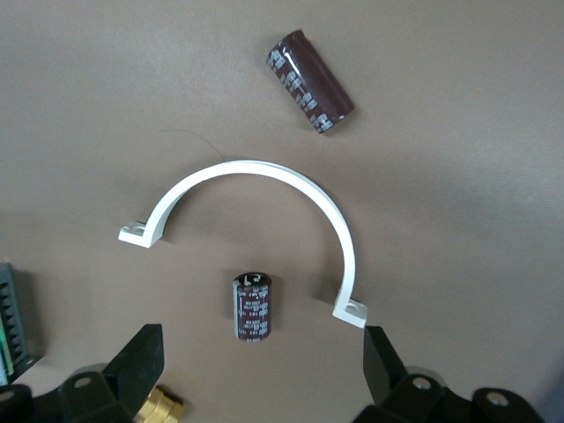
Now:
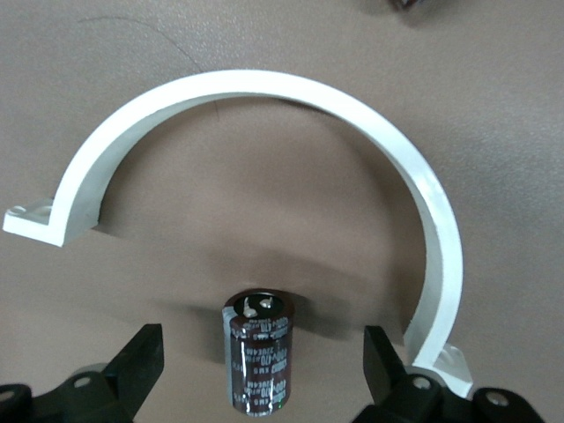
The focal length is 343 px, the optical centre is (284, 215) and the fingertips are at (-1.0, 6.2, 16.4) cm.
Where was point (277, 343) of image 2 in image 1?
[262, 299]
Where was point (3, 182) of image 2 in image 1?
[114, 214]
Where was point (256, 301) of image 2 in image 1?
[251, 278]
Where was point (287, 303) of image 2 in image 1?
[268, 279]
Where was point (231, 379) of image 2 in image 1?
[237, 320]
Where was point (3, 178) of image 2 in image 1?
[114, 211]
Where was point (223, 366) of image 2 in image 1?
[233, 316]
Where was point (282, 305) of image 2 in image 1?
[265, 279]
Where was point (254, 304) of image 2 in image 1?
[250, 279]
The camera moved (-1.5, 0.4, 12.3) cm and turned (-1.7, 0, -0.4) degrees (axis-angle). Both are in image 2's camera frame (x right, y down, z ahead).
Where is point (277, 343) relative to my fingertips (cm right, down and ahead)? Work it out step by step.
Same point in image 1: (262, 299)
Lens distortion: small
Without the rotation = (262, 299) rotated by (1.7, 0, 0.4) degrees = (262, 288)
Shift in y = 288 − 343 = -55 px
Pixels from centre = 288 − 215 = 73 px
Depth = (focal length × move down − pixels from centre × move ahead) ÷ shift = (343 × 0.4 − 73 × 12.3) ÷ (-55) = (137.2 − 897.9) ÷ (-55) = -760.7 ÷ (-55) = 13.8 cm
Right of the camera = (x − centre x) × depth ÷ focal length = (277 − 284) × 13.8 ÷ 343 = -0.3 cm
Down from the camera = (y − centre y) × depth ÷ focal length = (343 − 215) × 13.8 ÷ 343 = 5.1 cm
From the fingertips = (right, down, depth) − fingertips = (-0.3, 5.1, 13.8) − (-1.0, 6.2, 16.4) = (0.7, -1.1, -2.6) cm
Between the fingers? maybe
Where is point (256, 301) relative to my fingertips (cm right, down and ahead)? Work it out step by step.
Same point in image 1: (251, 278)
Lens distortion: small
Without the rotation = (251, 278) rotated by (1.7, 0, 0.4) degrees = (251, 267)
Shift in y = 267 − 301 = -34 px
Pixels from centre = 267 − 215 = 52 px
Depth = (focal length × move down − pixels from centre × move ahead) ÷ shift = (343 × 0.4 − 52 × 12.3) ÷ (-34) = (137.2 − 639.6) ÷ (-34) = -502.4 ÷ (-34) = 14.8 cm
Right of the camera = (x − centre x) × depth ÷ focal length = (256 − 284) × 14.8 ÷ 343 = -1.2 cm
Down from the camera = (y − centre y) × depth ÷ focal length = (301 − 215) × 14.8 ÷ 343 = 3.7 cm
From the fingertips = (right, down, depth) − fingertips = (-1.2, 3.7, 14.8) − (-1.0, 6.2, 16.4) = (-0.2, -2.5, -1.6) cm
Between the fingers? no
